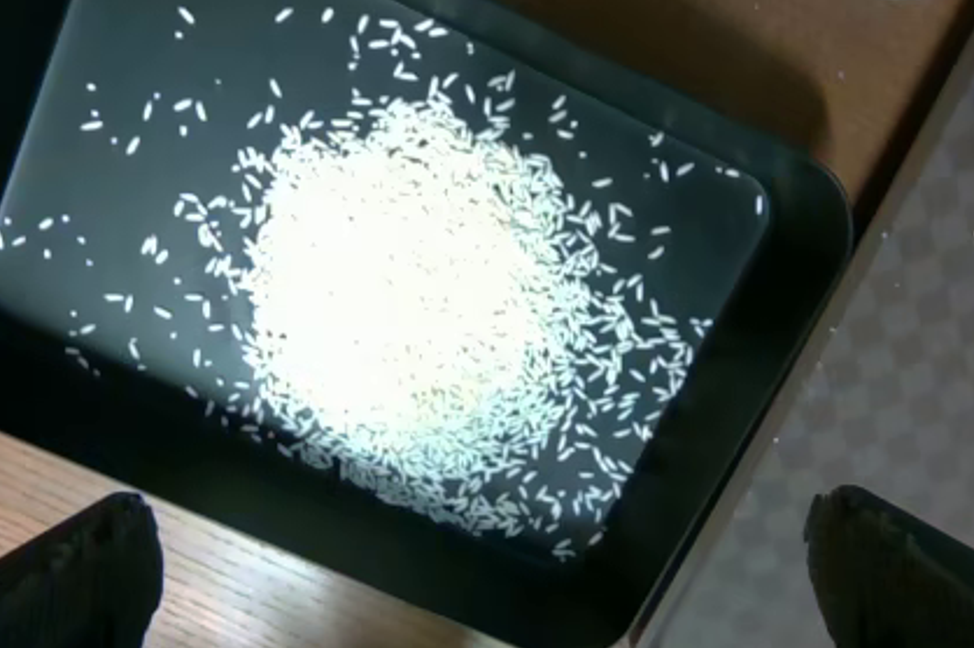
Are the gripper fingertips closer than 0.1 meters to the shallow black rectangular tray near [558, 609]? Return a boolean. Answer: false
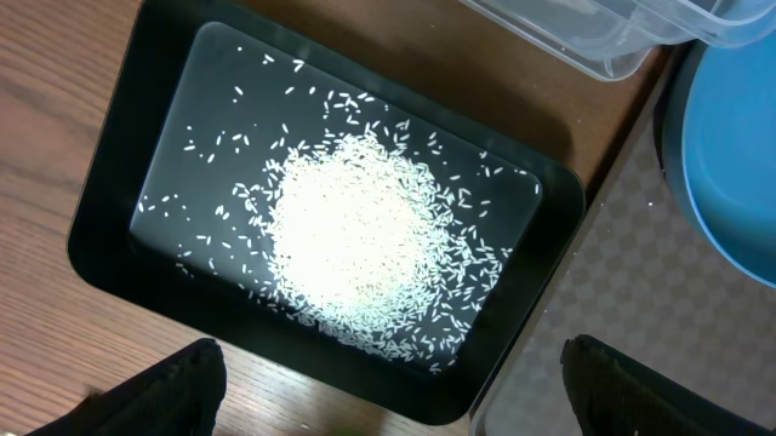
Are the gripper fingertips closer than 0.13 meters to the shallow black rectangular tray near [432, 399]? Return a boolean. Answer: false
